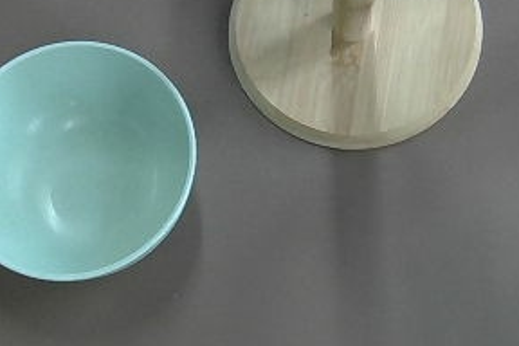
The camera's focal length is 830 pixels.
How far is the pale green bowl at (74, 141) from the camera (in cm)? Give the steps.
Physical size ≈ 13.1 cm
Opposite edges: (72, 42), (72, 280)
Size in pixels = 280 − 42 = 238 px
Depth = focal length × physical size ÷ size in pixels = 830 × 13.1 ÷ 238 = 45.7 cm
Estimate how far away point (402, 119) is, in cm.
48.1
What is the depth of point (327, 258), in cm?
47.6
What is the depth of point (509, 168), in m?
0.48
